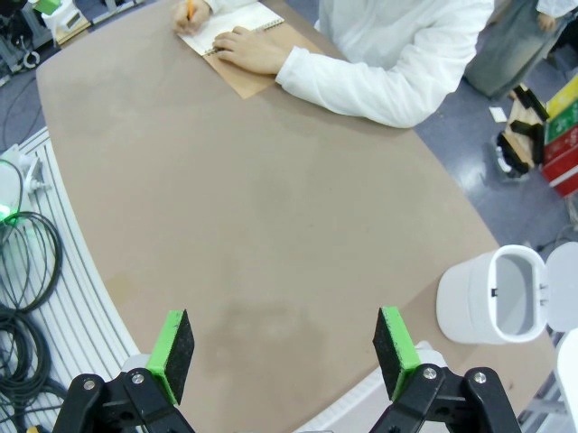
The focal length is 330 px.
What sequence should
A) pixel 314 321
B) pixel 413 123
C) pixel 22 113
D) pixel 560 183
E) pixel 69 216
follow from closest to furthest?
pixel 314 321
pixel 413 123
pixel 69 216
pixel 22 113
pixel 560 183

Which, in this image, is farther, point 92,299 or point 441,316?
point 92,299

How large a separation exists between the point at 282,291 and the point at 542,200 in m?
2.092

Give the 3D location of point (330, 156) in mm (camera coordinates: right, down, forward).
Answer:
(71, -114, 537)

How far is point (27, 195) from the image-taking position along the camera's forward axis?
590 millimetres

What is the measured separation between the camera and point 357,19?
57.3cm

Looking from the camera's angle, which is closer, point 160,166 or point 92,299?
point 160,166

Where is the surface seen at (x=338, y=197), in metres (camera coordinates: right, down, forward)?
(0.079, -0.043, 0.516)

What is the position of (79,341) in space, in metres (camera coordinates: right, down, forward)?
(-0.413, 0.231, 0.526)

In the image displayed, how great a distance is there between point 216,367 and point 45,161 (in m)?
0.630

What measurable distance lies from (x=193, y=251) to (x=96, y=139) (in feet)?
0.934

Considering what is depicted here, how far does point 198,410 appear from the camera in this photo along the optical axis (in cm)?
40.0

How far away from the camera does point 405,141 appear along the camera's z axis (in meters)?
0.565

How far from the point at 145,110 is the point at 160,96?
3.8 centimetres

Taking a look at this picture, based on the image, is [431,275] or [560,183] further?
[560,183]

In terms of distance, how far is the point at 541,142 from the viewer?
1.720 meters

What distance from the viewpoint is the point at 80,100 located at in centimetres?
52.8

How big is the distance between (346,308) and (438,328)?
0.160 m

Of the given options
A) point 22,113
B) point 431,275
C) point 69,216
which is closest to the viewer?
point 431,275

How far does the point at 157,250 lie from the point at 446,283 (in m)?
0.443

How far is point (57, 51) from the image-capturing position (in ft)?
5.250

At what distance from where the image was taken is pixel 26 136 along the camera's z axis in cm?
141.3

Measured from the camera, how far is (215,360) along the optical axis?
425mm
